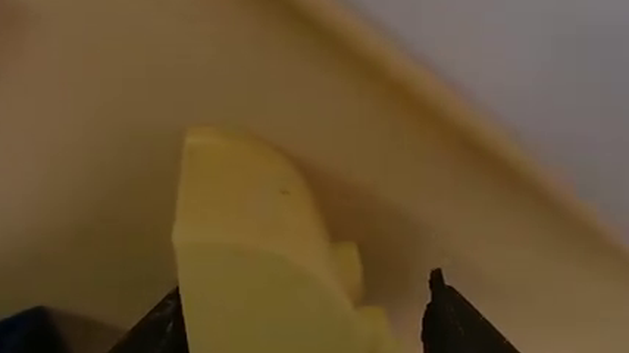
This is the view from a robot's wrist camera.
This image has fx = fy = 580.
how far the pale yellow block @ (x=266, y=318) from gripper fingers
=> 2.8 centimetres
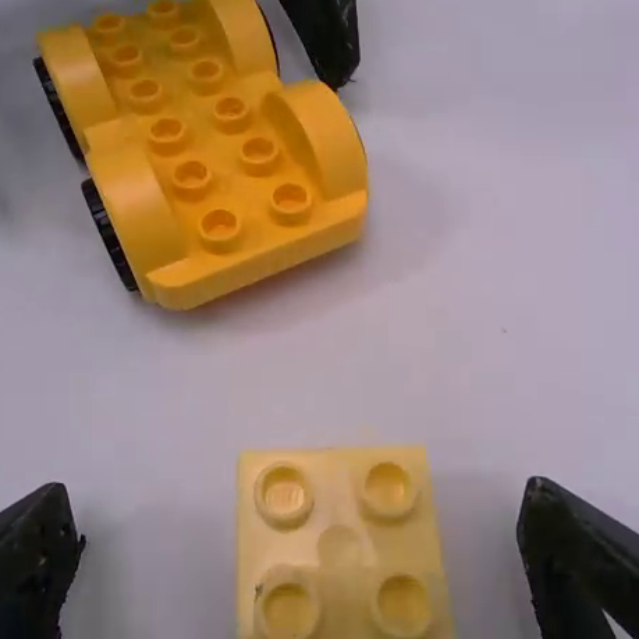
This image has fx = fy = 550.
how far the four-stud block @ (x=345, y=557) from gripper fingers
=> 1.4 centimetres
